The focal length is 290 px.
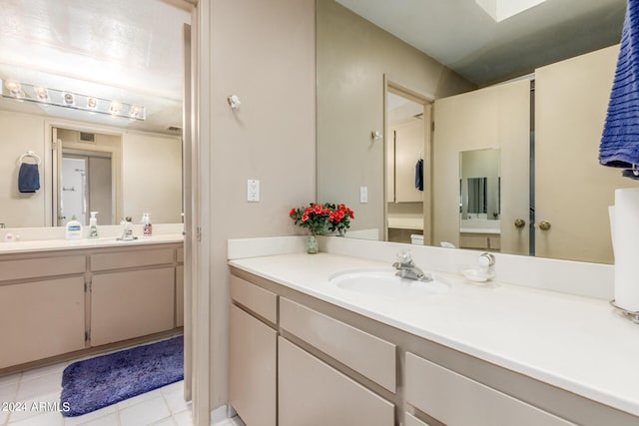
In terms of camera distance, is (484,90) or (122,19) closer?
(484,90)

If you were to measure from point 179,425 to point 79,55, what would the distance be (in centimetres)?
260

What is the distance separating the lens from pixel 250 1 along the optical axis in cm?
158

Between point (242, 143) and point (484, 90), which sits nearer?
point (484, 90)

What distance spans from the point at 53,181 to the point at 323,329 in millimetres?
2720

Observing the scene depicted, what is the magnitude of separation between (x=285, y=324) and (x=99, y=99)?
280cm

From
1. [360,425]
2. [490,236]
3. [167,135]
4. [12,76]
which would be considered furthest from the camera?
[167,135]

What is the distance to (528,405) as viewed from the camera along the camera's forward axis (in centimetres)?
49

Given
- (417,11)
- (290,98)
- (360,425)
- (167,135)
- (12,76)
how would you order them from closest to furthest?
(360,425), (417,11), (290,98), (12,76), (167,135)

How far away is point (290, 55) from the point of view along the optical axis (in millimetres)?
1728

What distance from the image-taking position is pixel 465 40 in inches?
47.7

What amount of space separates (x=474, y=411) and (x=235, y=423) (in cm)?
138

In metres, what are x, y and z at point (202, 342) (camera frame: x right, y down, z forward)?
(-0.59, 0.65, 1.45)

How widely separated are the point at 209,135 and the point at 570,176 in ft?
4.84

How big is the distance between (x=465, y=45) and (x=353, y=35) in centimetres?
78

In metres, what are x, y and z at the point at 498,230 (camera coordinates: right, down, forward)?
(0.69, 0.07, 1.11)

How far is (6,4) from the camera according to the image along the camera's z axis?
168 cm

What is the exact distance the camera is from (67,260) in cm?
205

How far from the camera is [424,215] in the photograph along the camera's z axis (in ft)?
4.44

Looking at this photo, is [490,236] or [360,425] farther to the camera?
[490,236]

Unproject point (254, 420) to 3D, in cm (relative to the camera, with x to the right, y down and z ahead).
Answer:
(-29, 92, 128)

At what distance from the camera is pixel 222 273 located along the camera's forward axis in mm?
1496

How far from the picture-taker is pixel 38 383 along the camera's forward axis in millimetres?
1867
